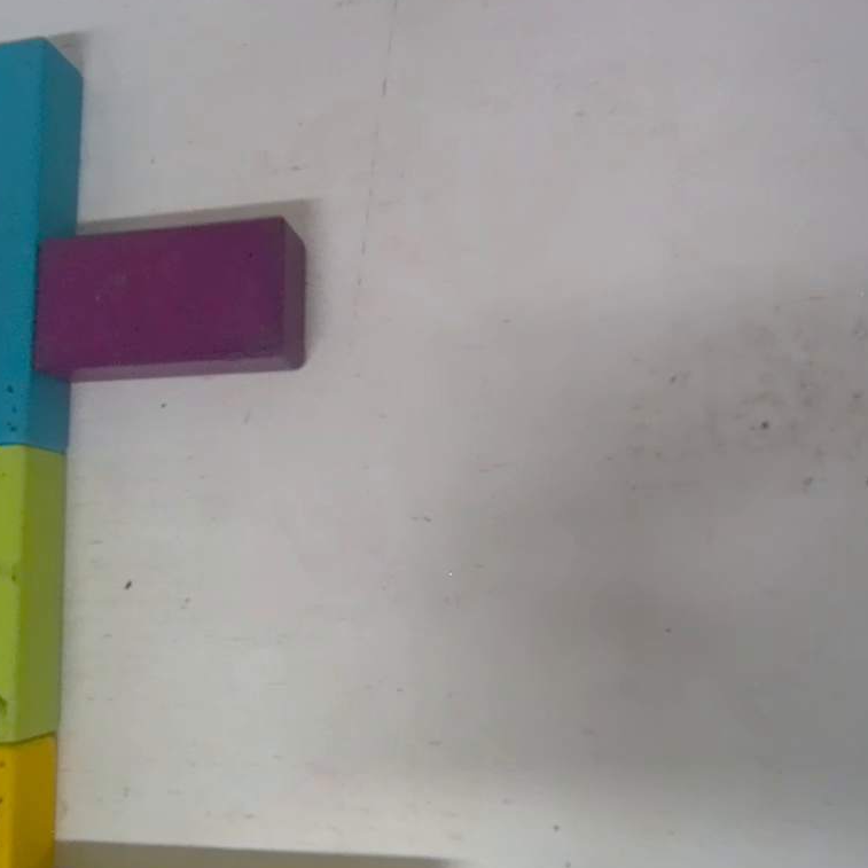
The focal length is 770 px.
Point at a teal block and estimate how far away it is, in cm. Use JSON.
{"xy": [12, 90], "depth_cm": 18.1}
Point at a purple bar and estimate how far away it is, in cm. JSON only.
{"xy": [188, 299], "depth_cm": 16.7}
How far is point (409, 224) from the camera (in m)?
0.174
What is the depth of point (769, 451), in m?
0.154
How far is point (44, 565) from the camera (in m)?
0.178
